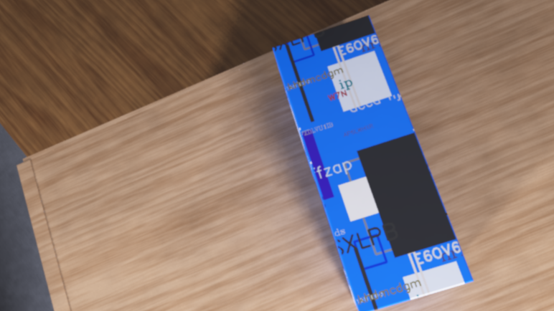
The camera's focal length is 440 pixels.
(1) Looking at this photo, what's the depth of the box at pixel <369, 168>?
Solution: 278mm
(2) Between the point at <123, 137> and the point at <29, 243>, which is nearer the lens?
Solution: the point at <123, 137>
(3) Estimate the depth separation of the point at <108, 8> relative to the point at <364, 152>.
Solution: 548mm
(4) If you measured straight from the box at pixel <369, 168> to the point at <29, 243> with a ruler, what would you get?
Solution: 1828mm
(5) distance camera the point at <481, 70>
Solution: 355mm
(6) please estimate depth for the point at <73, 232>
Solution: 367mm
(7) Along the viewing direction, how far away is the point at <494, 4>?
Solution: 366mm
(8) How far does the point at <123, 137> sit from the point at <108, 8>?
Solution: 551mm
